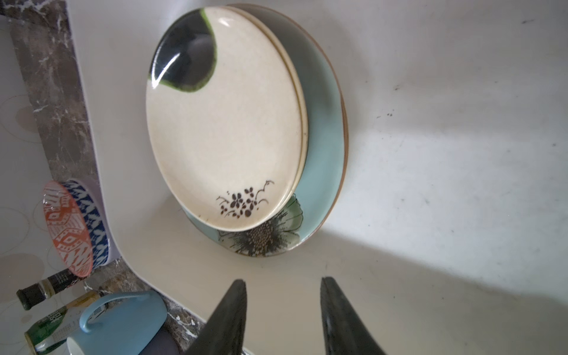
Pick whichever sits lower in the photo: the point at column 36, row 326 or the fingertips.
The point at column 36, row 326

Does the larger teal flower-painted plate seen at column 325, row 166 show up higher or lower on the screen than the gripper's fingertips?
Higher

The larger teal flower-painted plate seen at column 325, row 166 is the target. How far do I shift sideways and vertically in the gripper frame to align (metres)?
Right: 0.034 metres and up: 0.025 metres

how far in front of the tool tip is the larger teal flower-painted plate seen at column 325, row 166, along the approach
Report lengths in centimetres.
About 7.8 centimetres

